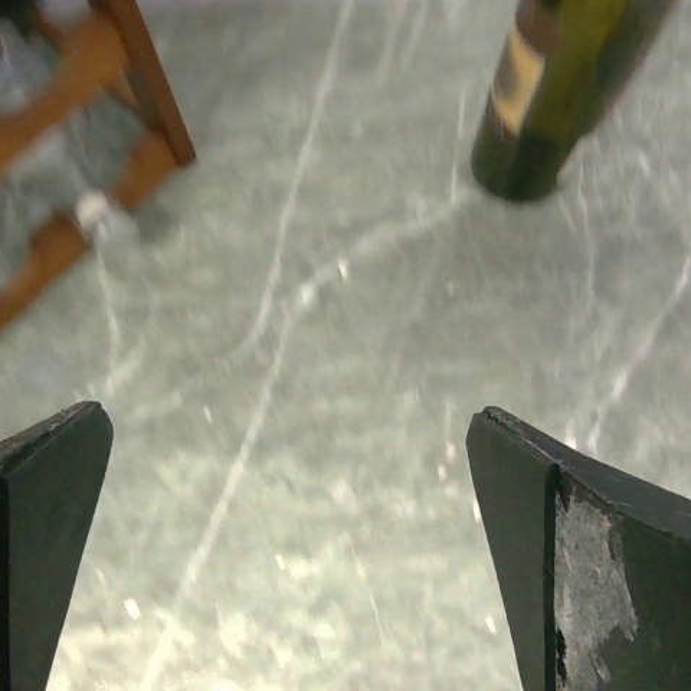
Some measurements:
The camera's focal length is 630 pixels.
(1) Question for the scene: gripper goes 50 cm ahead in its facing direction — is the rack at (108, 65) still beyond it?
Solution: No
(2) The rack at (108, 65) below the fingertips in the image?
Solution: No
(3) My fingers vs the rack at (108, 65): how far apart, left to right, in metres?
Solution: Left: 0.116 m
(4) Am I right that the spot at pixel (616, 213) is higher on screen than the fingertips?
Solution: Yes
